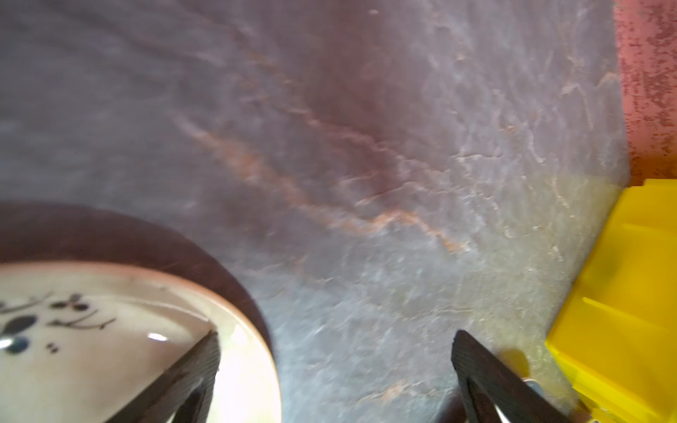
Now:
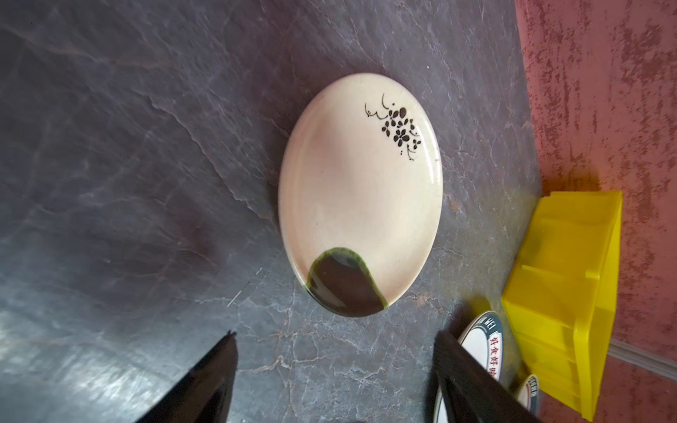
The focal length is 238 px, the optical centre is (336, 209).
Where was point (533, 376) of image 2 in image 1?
[595, 420]
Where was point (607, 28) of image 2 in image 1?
out of view
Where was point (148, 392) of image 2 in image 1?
out of view
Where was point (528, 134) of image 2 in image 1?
[610, 94]
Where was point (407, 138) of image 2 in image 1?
moved
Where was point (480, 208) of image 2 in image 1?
[507, 233]
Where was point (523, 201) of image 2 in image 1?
[592, 201]
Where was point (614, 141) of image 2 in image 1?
out of view
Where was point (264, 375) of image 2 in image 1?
out of view
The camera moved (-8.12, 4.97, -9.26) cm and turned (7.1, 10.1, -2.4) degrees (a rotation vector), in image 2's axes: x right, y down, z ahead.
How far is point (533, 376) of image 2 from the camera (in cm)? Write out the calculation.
Match in image 1: (595, 420)
Lens distortion: small, but non-square pixels can throw off triangulation
Depth ≈ 48.2 cm
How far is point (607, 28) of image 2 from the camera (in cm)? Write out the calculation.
Match in image 1: out of view, so can't triangulate
Depth ≈ 29.8 cm
